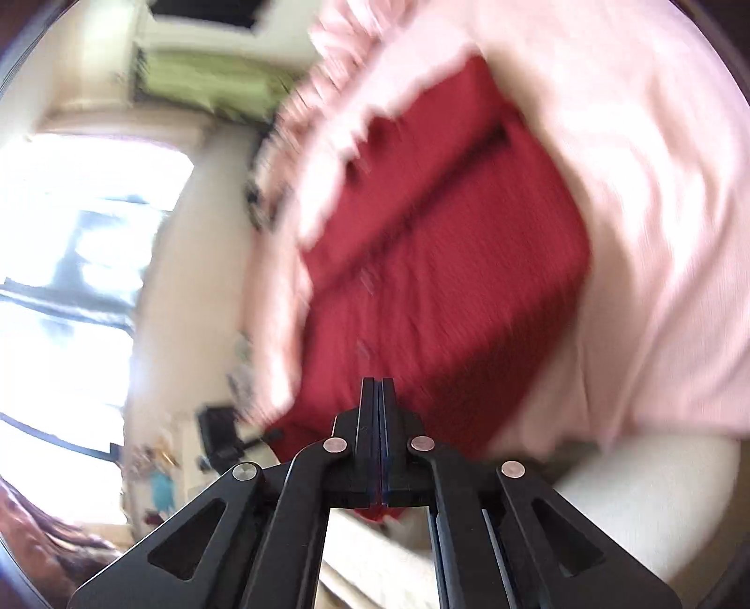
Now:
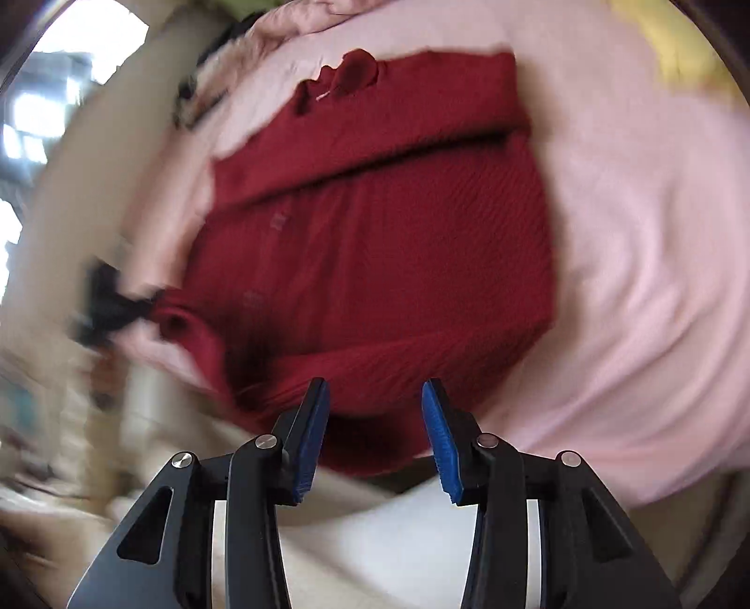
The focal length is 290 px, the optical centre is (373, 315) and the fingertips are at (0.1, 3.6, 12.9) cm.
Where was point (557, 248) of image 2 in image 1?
[583, 204]
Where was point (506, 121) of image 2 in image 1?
[498, 117]
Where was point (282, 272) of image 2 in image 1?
[380, 322]
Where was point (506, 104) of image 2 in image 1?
[492, 102]
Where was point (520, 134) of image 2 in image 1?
[516, 123]
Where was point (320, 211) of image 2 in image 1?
[395, 259]
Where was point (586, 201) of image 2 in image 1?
[586, 146]
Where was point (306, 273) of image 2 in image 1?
[399, 315]
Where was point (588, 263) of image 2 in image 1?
[612, 201]
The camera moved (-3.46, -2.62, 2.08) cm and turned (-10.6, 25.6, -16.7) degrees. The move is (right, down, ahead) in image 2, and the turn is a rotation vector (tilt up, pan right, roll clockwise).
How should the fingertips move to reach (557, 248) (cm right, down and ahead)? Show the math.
Match in image 1: (583, 204)
Lens distortion: too large to triangulate
Depth by eye: about 15.3 cm
Right of the camera: about 11.7 cm
Down from the camera: about -4.3 cm
Offset = (right, down, depth) - fingertips = (11.7, -4.3, 15.3) - (0.1, 3.6, 12.9) = (11.6, -7.9, 2.4) cm
Between the fingers? no
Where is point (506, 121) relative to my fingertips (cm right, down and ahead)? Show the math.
Match in image 1: (498, 117)
Lens distortion: too large to triangulate
Depth by eye: about 16.8 cm
Right of the camera: about 10.3 cm
Down from the camera: about -15.0 cm
Offset = (right, down, depth) - fingertips = (10.3, -15.0, 16.8) - (0.1, 3.6, 12.9) = (10.2, -18.6, 3.9) cm
Between the fingers? no
